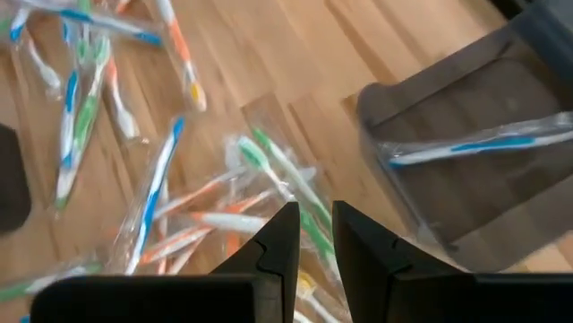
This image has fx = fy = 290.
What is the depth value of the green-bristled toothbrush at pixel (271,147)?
10.1in
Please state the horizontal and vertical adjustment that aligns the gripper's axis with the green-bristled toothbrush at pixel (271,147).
1.1in left, then 0.9in down
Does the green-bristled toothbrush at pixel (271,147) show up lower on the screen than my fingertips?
no
